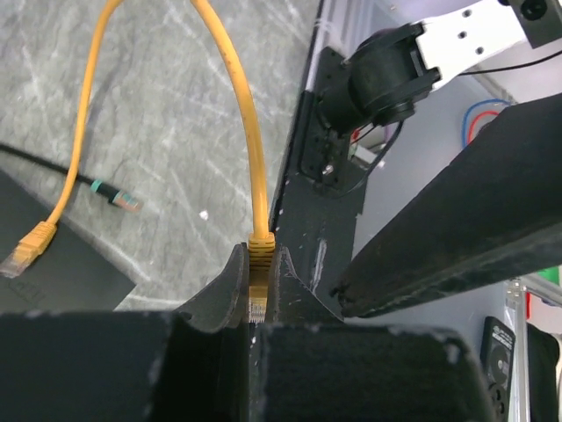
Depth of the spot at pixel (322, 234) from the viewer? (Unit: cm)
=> Depth: 42.1 centimeters.
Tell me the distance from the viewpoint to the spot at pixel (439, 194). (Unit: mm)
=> I'd estimate 81 millimeters.
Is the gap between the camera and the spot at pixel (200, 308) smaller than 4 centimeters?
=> No
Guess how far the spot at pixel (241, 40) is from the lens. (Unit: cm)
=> It's roughly 41.3 centimeters from the lens.
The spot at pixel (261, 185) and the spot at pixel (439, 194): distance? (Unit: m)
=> Best guess: 0.071 meters.
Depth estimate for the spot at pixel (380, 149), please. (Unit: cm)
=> I'd estimate 49.9 centimeters.
